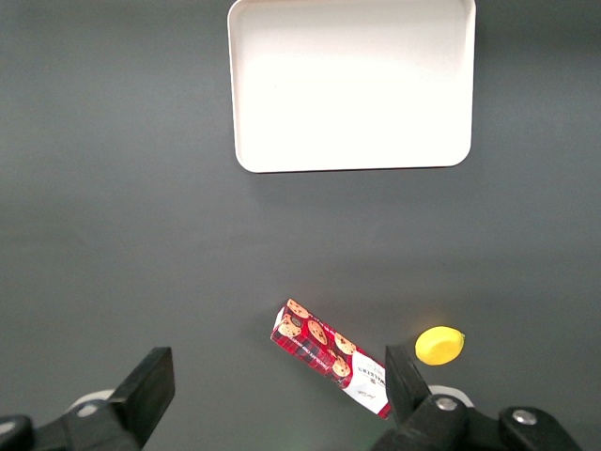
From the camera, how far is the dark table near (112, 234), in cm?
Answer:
64.0 cm
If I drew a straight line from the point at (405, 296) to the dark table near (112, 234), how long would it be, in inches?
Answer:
20.8 in
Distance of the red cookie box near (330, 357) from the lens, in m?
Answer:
0.578 m
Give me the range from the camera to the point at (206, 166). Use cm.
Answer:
61.5 cm
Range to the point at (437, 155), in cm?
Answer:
59.9 cm
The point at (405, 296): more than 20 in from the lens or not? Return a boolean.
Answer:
True
